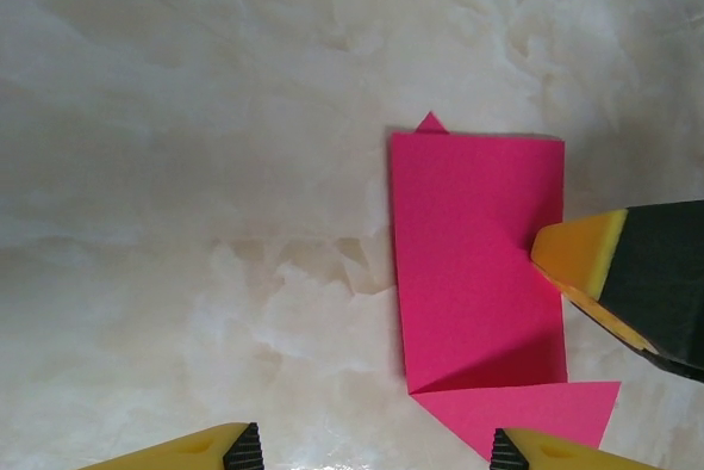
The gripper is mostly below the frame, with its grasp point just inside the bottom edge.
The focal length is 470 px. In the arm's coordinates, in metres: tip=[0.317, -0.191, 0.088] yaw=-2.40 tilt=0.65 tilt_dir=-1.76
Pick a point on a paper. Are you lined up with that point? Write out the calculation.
Paper: pixel (472, 196)
Where the gripper would land if lowered vertically: (262, 362)
Offset right in the image ≈ 0.088 m
Offset up in the image ≈ 0.059 m
Image right, in the arm's axes = (cos(yaw), sin(yaw)) = (cos(-2.40), sin(-2.40)) = (-0.737, -0.675)
Image up, in the arm's axes = (-sin(yaw), cos(yaw)) = (0.675, -0.737)
Move = offset right × image right + offset up × image up = 0.088 × (-0.737, -0.675) + 0.059 × (0.675, -0.737) = (-0.025, -0.103) m
Goal = tip + move = (0.317, -0.191) + (-0.025, -0.103) = (0.292, -0.294) m
Distance to move = √((-0.025)² + (-0.103)²) = 0.106 m
Lined up (within 0.02 m)? 0.106 ≥ 0.02, so no
